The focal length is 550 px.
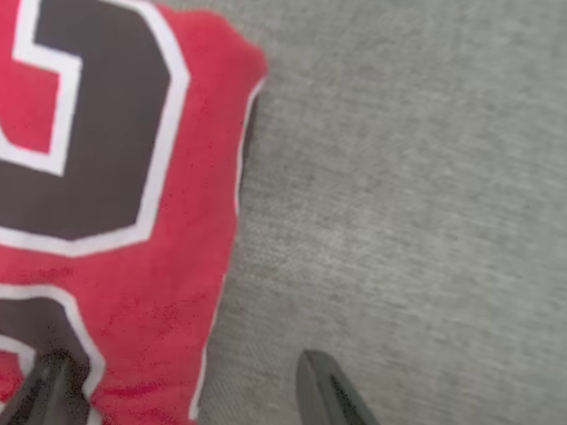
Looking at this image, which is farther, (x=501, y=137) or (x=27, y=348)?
(x=501, y=137)

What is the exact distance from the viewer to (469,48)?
12.5 cm

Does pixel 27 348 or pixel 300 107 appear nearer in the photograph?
pixel 27 348

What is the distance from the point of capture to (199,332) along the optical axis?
9.0cm

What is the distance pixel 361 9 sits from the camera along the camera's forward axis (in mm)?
123

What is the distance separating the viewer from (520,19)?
0.422ft

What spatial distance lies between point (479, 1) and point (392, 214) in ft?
0.162

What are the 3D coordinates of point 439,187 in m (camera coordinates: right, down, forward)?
(0.030, -0.005, 0.118)

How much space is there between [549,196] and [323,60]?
0.053m

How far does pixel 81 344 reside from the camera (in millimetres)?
80

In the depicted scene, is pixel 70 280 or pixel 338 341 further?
pixel 338 341

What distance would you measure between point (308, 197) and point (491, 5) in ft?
0.186

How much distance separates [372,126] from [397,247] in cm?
2.5

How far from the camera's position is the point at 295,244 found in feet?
0.365

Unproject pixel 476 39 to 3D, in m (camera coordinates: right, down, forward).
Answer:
(0.038, -0.035, 0.126)

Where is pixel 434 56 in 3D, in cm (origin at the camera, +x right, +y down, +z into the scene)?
(3.0, -3.2, 12.3)

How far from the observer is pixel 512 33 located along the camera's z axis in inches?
5.02

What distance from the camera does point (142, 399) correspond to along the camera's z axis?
0.284 feet

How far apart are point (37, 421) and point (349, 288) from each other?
0.064m

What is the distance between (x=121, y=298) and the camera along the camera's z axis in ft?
0.274
